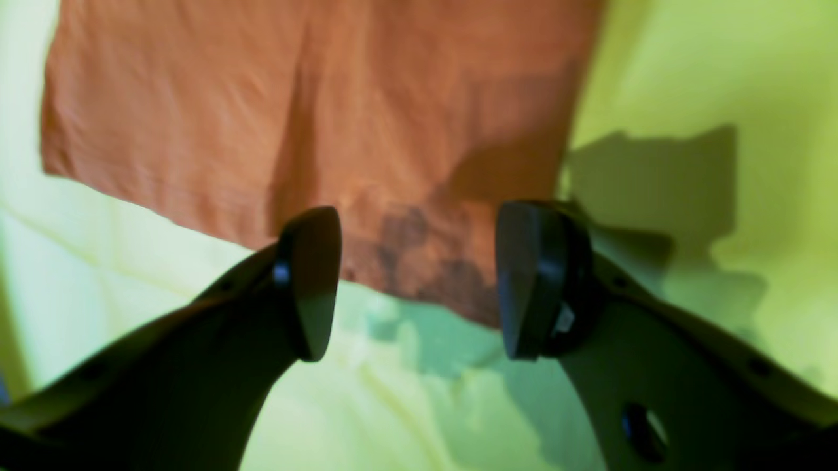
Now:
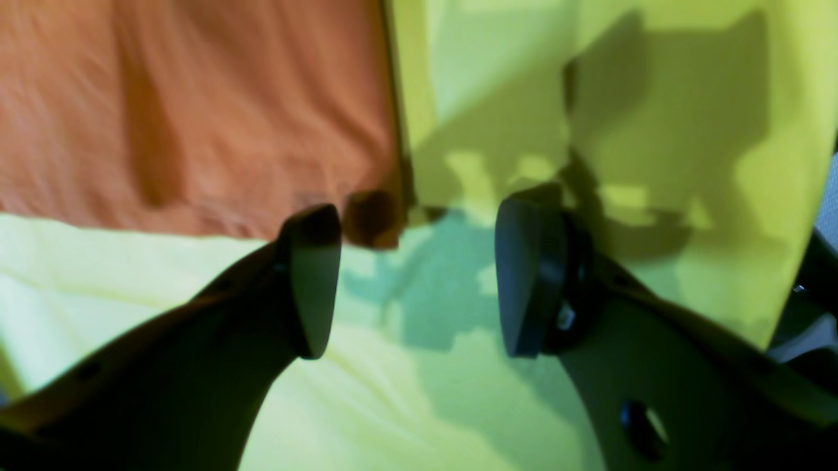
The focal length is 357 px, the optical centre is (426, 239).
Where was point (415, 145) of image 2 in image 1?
hidden
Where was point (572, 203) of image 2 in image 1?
hidden
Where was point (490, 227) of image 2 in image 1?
hidden
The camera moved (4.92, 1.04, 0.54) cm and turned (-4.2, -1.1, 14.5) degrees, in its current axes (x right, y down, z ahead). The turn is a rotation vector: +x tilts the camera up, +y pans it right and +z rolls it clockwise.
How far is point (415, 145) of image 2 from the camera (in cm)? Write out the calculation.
Same point in image 1: hidden, so can't triangulate
Depth ≈ 12.8 cm
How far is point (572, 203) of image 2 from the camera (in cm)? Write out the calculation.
Same point in image 1: hidden, so can't triangulate
Depth ≈ 11.9 cm
